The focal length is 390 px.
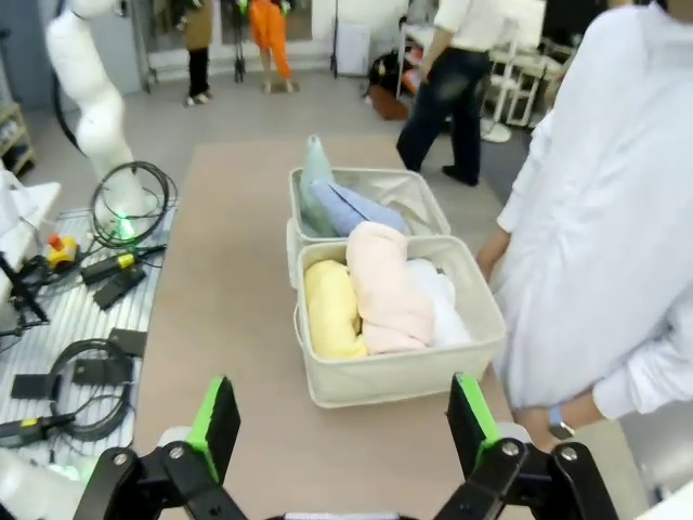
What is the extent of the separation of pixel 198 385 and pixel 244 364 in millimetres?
83

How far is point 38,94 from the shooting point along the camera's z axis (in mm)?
3476

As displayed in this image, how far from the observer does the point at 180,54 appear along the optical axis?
3.441m

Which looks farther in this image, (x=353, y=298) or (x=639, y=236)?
(x=353, y=298)

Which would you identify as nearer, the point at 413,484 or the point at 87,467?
the point at 413,484

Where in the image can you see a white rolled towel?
(437, 298)

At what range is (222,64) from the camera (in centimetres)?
367.9

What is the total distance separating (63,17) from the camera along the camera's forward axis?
1.847 feet

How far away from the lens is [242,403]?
1.879ft

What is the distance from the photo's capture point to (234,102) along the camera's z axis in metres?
3.320

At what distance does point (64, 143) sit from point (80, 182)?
3.160 feet

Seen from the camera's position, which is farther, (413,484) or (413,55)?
(413,55)

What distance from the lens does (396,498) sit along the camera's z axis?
1.589 ft

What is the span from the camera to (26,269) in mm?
869

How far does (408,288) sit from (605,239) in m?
0.293

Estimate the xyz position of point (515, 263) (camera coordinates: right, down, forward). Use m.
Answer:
(0.309, -0.012, 0.678)

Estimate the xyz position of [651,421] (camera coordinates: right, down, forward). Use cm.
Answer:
(151.7, 75.7, 143.2)

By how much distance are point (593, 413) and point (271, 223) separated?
746 mm
